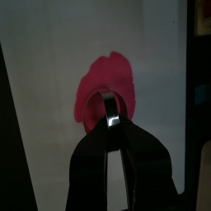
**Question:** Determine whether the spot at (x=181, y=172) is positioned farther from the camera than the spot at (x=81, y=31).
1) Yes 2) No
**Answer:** 1) Yes

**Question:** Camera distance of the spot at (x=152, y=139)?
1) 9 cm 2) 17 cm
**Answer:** 1) 9 cm

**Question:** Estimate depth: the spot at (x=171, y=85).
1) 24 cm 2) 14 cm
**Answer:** 1) 24 cm

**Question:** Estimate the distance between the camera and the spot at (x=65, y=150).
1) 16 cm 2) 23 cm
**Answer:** 2) 23 cm

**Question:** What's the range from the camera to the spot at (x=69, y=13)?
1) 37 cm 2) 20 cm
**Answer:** 2) 20 cm

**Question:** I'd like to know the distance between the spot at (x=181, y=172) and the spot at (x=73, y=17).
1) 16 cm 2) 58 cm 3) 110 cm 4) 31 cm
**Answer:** 4) 31 cm

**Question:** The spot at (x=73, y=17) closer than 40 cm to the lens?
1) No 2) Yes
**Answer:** 2) Yes

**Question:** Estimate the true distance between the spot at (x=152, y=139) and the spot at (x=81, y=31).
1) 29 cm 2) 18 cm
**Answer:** 2) 18 cm

